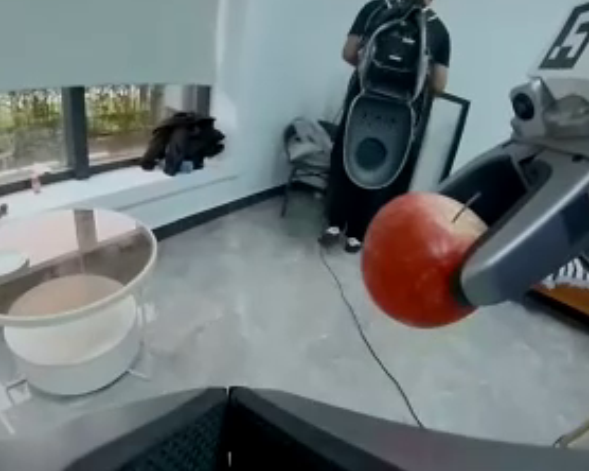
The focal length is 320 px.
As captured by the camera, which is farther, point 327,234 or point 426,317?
point 327,234

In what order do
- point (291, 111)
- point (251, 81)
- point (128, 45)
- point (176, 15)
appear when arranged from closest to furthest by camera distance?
1. point (128, 45)
2. point (176, 15)
3. point (251, 81)
4. point (291, 111)

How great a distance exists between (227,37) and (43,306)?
6.725ft

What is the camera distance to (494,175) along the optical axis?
20.4cm

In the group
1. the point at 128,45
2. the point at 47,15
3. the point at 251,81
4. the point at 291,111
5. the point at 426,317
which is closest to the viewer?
the point at 426,317

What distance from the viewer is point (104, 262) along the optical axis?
2.821ft

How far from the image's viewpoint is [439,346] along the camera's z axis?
5.082ft

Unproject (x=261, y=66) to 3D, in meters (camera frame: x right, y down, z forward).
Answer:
(-0.204, -1.215, 2.143)

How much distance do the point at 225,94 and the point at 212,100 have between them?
5.14 inches

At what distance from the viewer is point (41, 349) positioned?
0.785m

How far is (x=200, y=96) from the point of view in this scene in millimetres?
2196

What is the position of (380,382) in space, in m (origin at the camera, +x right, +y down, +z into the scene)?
(0.371, 0.608, 1.278)

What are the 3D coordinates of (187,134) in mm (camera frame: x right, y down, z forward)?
(-679, -663, 1941)

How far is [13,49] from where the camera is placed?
95.1 cm

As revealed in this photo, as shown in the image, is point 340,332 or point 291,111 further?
point 291,111

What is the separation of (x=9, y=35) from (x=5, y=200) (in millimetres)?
789

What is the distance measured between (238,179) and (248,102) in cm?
58.0

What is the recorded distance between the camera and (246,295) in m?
1.618

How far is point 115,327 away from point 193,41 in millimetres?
1806

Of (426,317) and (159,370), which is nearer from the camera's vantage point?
(426,317)

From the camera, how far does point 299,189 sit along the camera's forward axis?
313.1 centimetres

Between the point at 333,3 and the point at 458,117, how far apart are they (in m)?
1.474

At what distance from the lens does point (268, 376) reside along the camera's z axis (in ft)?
3.931
